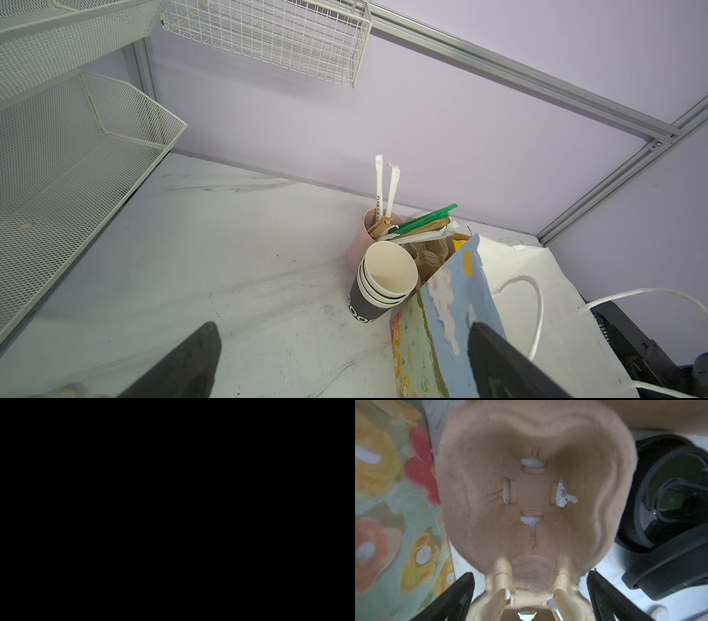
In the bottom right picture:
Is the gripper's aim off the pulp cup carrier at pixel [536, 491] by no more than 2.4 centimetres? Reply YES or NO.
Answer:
NO
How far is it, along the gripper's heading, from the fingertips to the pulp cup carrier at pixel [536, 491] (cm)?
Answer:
4.6 centimetres forward.
